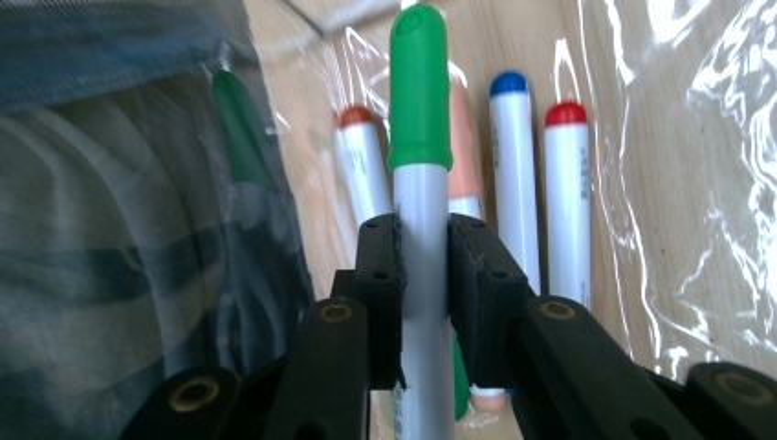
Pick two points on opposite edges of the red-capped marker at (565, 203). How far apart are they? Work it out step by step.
Real size ≈ 1.5 cm
Opposite edges: (547, 203), (589, 203)
Size in pixels = 589 - 547 = 42 px
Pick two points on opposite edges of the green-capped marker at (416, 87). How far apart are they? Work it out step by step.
Real size ≈ 1.7 cm
Opposite edges: (391, 87), (449, 87)
Size in pixels = 449 - 391 = 58 px
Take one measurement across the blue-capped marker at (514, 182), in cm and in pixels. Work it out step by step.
Real size ≈ 1.4 cm
Opposite edges: (496, 184), (534, 181)
Size in pixels = √((534 - 496)² + (184 - 181)²) = 38 px
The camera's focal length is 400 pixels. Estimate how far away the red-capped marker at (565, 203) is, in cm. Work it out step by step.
Depth = focal length × real size / size in pixels = 400 × 1.5 / 42 = 14.3 cm
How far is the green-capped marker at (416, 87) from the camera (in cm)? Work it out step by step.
Depth = focal length × real size / size in pixels = 400 × 1.7 / 58 = 11.7 cm
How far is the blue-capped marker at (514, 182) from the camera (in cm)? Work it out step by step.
Depth = focal length × real size / size in pixels = 400 × 1.4 / 38 = 14.7 cm
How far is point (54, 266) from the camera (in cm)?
18.4
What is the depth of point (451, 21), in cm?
16.5
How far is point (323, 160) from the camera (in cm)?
18.7
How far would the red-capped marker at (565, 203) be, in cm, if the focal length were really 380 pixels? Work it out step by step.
Depth = focal length × real size / size in pixels = 380 × 1.5 / 42 = 13.6 cm
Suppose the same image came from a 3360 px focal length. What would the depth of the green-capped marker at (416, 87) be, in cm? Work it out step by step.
Depth = focal length × real size / size in pixels = 3360 × 1.7 / 58 = 98.5 cm
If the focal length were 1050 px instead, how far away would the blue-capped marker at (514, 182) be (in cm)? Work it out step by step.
Depth = focal length × real size / size in pixels = 1050 × 1.4 / 38 = 38.7 cm
